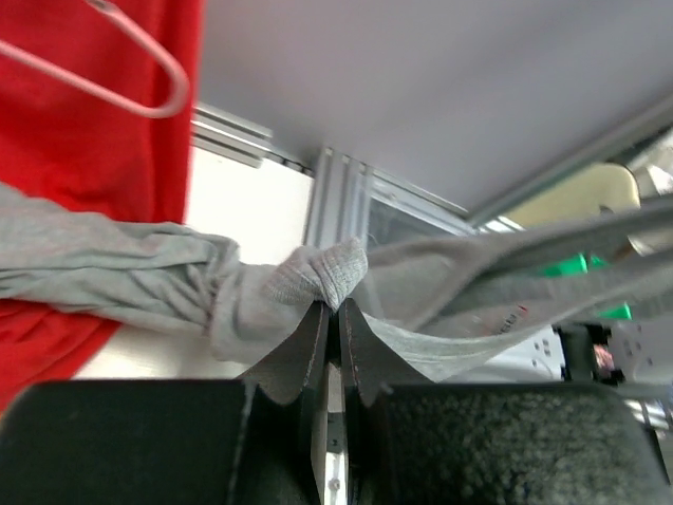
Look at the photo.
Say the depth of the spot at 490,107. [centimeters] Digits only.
52.4
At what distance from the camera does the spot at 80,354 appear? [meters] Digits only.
0.349
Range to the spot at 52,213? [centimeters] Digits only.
35.4
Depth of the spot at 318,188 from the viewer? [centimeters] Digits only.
58.8
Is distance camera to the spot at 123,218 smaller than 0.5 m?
Yes.
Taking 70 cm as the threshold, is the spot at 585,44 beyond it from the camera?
No.
